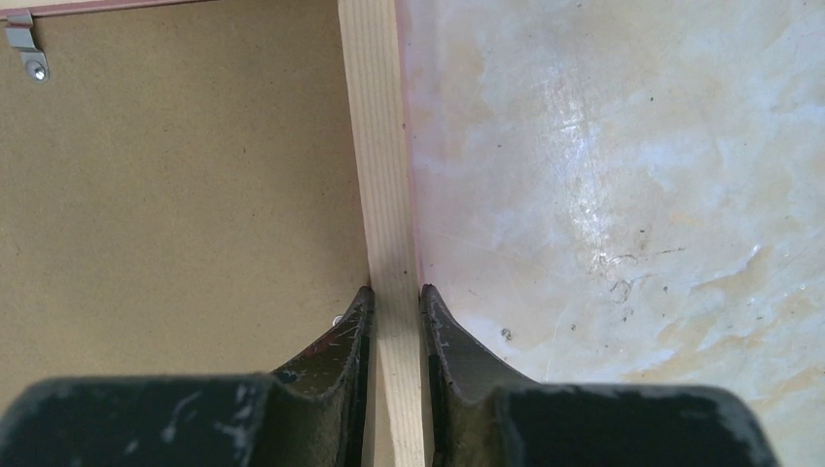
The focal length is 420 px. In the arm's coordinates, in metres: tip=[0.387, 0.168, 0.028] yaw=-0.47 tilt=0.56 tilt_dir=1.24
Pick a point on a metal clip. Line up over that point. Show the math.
Metal clip: at (21, 23)
Spot straight below the gripper: (403, 286)
Error right in the image ≈ -0.122 m
Error up in the image ≈ 0.087 m
Image right, in the arm's axes = (cos(yaw), sin(yaw)) = (cos(-0.47), sin(-0.47)) = (0.892, -0.453)
Image up, in the arm's axes = (-sin(yaw), cos(yaw)) = (0.453, 0.892)
Move = error right × image right + error up × image up = -0.122 × (0.892, -0.453) + 0.087 × (0.453, 0.892) = (-0.069, 0.133) m
New position = tip + move = (0.387, 0.168) + (-0.069, 0.133) = (0.318, 0.301) m
Length of the move = √((-0.069)² + 0.133²) = 0.150 m
Already lined up (within 0.02 m)? 0.150 ≥ 0.02, so no
